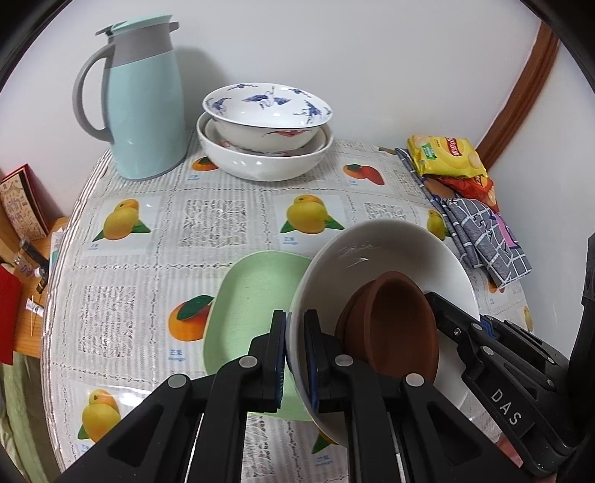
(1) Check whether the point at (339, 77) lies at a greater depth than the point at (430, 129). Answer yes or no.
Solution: No.
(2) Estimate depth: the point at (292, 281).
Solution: 219 mm or so.
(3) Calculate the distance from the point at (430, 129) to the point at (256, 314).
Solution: Best guess: 584 mm.
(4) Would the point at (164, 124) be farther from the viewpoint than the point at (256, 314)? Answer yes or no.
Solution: Yes.
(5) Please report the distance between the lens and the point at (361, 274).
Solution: Depth: 129 mm.
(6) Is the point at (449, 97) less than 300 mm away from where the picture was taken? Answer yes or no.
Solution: No.
